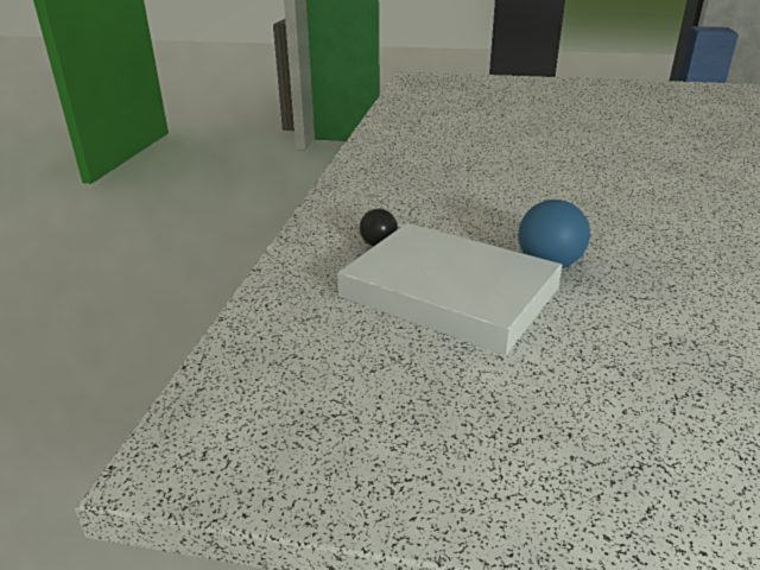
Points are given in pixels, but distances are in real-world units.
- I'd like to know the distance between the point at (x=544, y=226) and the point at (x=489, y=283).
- 8.3 cm
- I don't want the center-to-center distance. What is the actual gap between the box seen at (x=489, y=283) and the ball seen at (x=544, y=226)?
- 0.6 cm
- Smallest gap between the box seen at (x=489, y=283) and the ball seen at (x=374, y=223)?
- 0.5 cm
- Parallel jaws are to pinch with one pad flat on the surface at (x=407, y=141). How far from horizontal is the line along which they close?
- 90 deg
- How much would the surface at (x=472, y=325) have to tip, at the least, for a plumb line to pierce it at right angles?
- 90 deg
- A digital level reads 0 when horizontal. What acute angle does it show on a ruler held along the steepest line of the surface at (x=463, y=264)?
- 0 deg
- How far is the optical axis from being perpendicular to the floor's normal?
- 31 deg
